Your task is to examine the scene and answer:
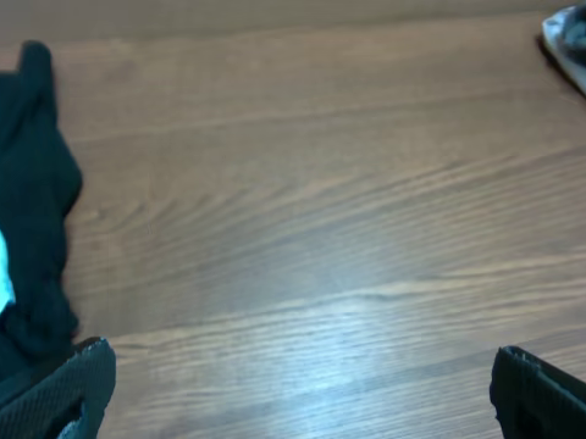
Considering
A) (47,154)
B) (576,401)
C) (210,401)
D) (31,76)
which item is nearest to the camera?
(576,401)

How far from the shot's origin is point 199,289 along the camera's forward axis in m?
0.34

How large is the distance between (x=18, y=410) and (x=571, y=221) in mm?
464

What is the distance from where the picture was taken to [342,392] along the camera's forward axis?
0.30m

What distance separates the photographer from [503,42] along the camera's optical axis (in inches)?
21.35

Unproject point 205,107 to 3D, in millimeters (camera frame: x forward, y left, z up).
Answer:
(446, 97, 124)

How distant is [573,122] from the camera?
0.47m

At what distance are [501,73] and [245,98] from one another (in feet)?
1.09

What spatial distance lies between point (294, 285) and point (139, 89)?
0.29 m

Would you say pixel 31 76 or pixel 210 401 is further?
pixel 31 76

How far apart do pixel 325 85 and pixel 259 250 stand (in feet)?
0.76

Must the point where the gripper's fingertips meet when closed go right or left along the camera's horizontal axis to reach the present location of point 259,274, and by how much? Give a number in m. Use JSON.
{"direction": "left", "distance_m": 0.031}

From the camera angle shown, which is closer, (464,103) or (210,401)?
(210,401)

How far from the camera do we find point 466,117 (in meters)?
0.46

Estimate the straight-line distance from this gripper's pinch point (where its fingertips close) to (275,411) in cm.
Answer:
22.4

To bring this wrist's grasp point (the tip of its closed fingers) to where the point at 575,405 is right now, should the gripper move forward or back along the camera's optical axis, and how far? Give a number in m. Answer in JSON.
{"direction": "back", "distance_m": 0.030}

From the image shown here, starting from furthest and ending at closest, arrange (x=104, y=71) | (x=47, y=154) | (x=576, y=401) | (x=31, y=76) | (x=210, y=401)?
(x=104, y=71) → (x=31, y=76) → (x=47, y=154) → (x=210, y=401) → (x=576, y=401)

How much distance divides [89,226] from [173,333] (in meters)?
0.13

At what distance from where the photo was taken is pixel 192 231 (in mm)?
365

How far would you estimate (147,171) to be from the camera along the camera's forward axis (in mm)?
397

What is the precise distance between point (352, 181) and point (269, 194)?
0.09 m

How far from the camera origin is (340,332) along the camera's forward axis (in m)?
0.32

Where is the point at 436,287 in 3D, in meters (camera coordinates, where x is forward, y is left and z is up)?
(0.348, -0.128, -0.060)

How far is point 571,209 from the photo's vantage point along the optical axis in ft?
1.31

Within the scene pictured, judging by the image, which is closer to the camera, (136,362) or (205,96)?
(136,362)

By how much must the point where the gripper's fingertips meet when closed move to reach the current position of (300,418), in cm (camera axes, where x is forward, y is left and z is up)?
(19.4, -0.4, -11.2)

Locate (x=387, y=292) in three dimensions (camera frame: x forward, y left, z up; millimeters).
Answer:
(343, -83, -63)
